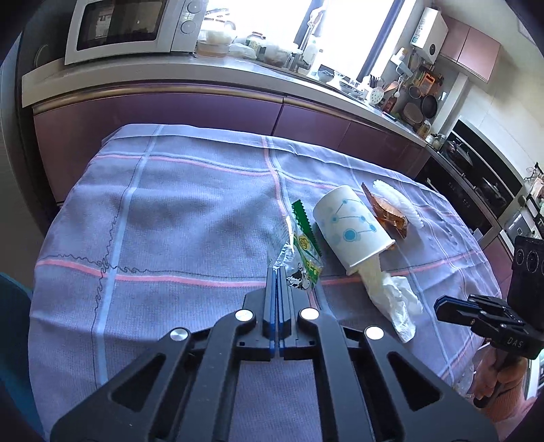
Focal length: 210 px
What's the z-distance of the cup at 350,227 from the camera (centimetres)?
18.3

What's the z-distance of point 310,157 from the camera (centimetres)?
33.5

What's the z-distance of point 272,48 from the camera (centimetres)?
79.5

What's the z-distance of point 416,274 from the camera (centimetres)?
23.8

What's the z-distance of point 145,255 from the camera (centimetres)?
13.9

